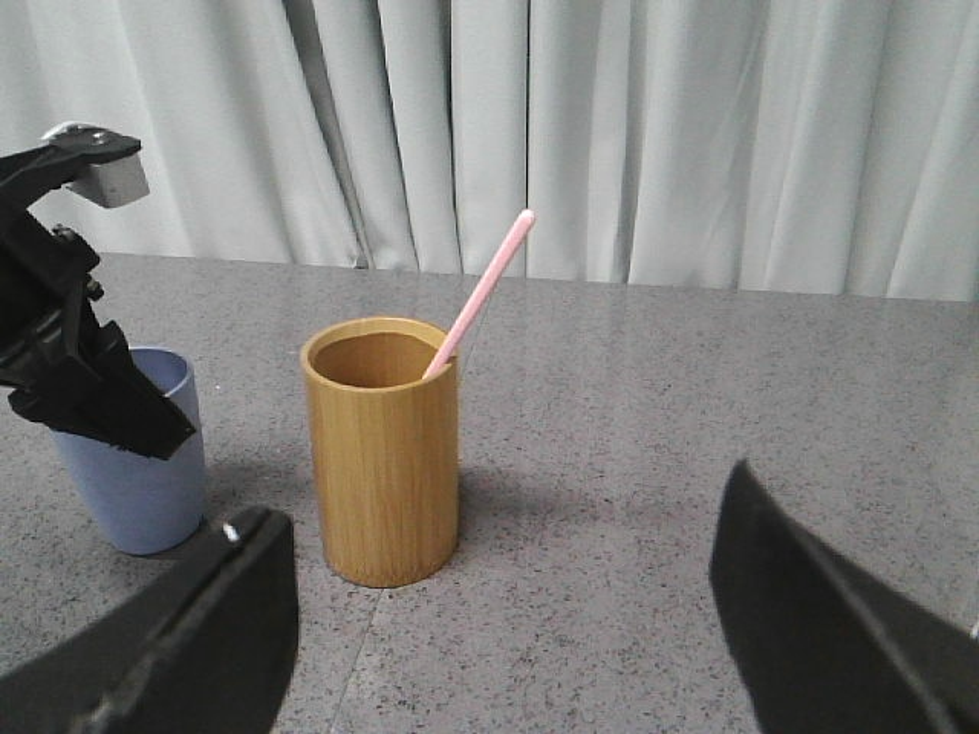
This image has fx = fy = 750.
> Need the left-right offset of the bamboo cylinder near (x=383, y=421) wrt the fingertips.
left: 5.4cm
> 10cm forward along the gripper axis — would that still leave it short of the bamboo cylinder near (x=383, y=421)?
yes
> Determine the left-right offset of the blue cup near (x=144, y=500) from the fingertips.
left: 19.1cm
> Tell me the distance between the camera and the blue cup near (x=144, y=500).
41.6cm
